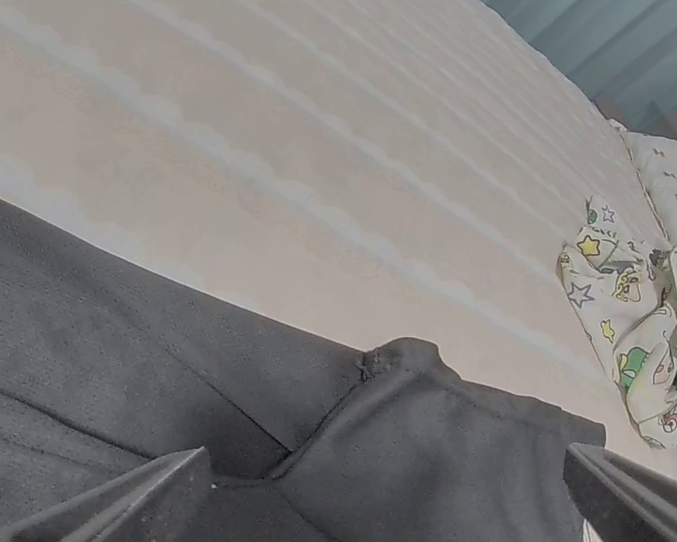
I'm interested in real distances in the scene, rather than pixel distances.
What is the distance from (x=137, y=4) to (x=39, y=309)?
8.58 inches

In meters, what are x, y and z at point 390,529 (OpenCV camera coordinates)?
(0.018, 0.101, 0.133)

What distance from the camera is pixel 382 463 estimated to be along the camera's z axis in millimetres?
145

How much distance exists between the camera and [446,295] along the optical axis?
0.766 feet

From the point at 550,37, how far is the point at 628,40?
31.1cm

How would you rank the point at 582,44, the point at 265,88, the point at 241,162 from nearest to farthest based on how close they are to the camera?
the point at 241,162 → the point at 265,88 → the point at 582,44

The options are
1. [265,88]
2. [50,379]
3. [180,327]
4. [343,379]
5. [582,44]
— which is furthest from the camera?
[582,44]

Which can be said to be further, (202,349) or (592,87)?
(592,87)

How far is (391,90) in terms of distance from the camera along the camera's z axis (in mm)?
326

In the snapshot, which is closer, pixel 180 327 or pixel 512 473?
pixel 180 327

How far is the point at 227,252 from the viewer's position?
6.85 inches

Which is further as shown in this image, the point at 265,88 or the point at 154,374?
the point at 265,88

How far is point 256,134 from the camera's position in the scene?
217mm

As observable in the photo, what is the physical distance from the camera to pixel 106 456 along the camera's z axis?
0.354 ft

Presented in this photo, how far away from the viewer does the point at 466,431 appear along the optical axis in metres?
0.170

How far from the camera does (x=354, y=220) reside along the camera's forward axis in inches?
8.83

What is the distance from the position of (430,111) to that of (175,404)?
328 mm

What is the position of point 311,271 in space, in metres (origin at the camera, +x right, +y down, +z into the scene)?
(-0.013, 0.000, 0.193)

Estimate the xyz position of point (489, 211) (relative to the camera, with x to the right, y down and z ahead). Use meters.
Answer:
(0.127, -0.051, 0.311)

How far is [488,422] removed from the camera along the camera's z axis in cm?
17.8

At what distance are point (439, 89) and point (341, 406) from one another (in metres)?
0.359

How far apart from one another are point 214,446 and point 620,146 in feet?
4.081

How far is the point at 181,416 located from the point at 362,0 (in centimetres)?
47.7
